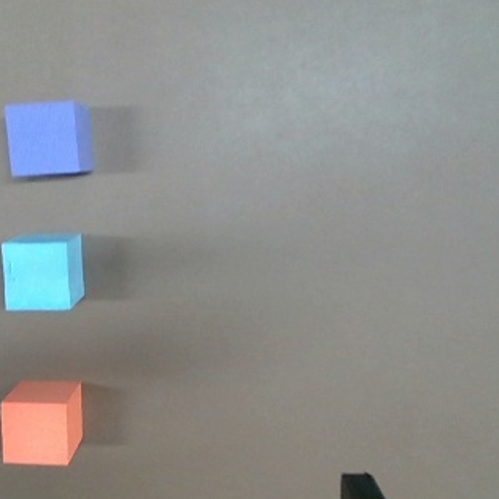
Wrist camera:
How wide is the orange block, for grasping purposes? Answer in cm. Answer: 7.4 centimetres
